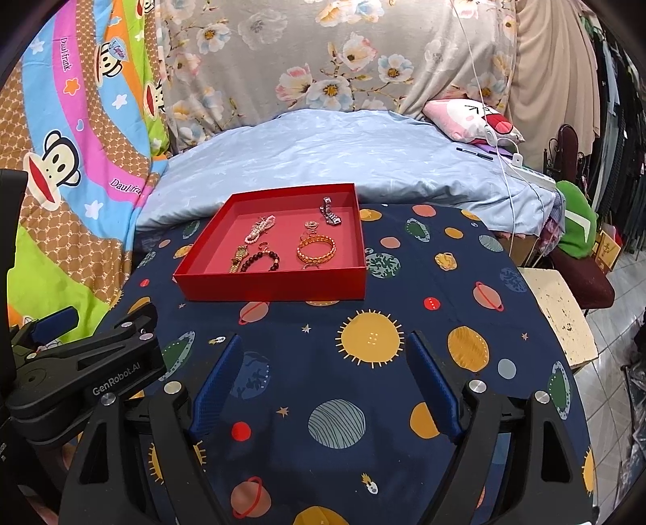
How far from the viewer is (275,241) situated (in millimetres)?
400

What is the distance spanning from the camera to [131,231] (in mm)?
447

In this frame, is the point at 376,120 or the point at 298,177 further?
the point at 376,120

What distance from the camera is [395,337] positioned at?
0.247 meters

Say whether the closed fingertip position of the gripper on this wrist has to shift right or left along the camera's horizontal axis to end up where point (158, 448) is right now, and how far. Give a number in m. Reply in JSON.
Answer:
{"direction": "left", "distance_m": 0.046}

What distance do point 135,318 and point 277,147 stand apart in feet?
2.518

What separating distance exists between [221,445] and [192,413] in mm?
165

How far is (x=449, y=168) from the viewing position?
1.788ft

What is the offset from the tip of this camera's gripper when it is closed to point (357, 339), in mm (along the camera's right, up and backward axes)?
(33, -34, -121)

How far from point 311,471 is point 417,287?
23.8cm

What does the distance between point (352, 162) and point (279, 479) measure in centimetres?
61.9

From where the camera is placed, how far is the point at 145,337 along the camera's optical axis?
0.088 metres

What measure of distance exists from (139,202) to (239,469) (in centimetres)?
65.2

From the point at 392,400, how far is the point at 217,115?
131.5cm

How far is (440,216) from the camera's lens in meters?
0.428

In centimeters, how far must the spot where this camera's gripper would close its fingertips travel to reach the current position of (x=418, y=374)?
5.2

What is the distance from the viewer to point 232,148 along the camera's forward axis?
2.698 feet

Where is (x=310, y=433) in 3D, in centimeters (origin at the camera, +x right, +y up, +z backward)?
(-1.2, -13.9, -18.3)

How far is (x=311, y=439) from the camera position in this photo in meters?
0.178

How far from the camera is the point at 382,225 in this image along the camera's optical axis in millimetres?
408

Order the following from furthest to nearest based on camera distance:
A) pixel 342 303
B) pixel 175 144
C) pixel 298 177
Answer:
pixel 175 144 → pixel 298 177 → pixel 342 303

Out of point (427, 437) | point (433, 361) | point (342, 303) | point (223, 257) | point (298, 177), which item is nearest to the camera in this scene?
point (433, 361)

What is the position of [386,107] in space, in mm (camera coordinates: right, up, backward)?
(302, 805, -1009)

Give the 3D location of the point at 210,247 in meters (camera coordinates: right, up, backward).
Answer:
(-0.185, 0.040, -0.376)

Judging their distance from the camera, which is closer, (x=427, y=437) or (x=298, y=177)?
(x=427, y=437)

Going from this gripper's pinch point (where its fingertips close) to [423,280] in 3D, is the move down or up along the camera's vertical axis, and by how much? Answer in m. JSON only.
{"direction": "up", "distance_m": 0.025}

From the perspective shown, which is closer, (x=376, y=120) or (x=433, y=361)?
(x=433, y=361)
